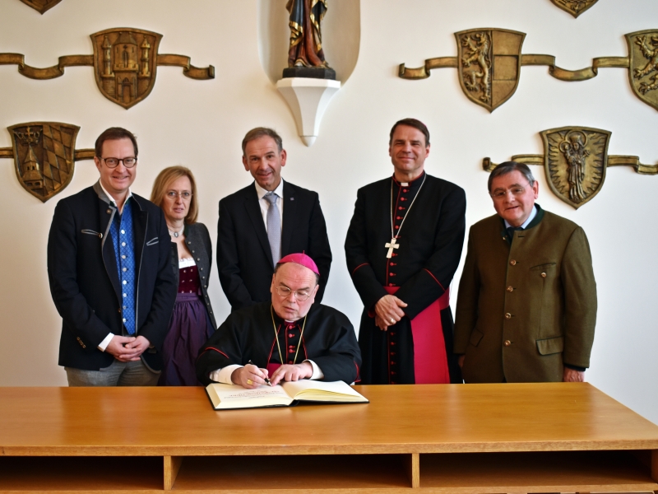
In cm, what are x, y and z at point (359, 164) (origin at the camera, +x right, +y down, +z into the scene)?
(21, -55, 479)

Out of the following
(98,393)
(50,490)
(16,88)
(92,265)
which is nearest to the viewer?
(50,490)

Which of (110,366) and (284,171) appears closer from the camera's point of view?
(110,366)

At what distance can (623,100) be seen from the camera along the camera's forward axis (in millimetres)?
4852

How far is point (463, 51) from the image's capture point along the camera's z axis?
4.77m

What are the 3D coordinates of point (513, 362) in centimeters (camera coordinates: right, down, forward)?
(81, 51, 313)

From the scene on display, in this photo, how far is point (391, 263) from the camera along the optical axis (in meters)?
3.58

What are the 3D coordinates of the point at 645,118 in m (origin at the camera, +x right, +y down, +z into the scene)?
(2.15, -0.87, 4.86)

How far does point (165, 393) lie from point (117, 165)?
1.10 m

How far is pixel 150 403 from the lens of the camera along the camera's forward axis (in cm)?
246

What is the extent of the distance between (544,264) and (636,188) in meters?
2.18

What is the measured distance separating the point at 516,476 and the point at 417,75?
10.4 feet

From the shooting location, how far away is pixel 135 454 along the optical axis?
2016 mm

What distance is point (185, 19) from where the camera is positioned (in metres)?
4.67

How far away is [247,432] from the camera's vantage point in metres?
2.13

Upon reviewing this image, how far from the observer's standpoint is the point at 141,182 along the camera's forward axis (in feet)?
15.5

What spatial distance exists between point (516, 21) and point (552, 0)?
0.28m

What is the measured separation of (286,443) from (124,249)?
1524mm

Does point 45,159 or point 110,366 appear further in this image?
point 45,159

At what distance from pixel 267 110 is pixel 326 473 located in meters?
3.02

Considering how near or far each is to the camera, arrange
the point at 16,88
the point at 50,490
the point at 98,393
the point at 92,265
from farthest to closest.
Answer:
the point at 16,88
the point at 92,265
the point at 98,393
the point at 50,490

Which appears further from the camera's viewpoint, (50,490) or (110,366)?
(110,366)

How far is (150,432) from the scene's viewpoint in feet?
7.04
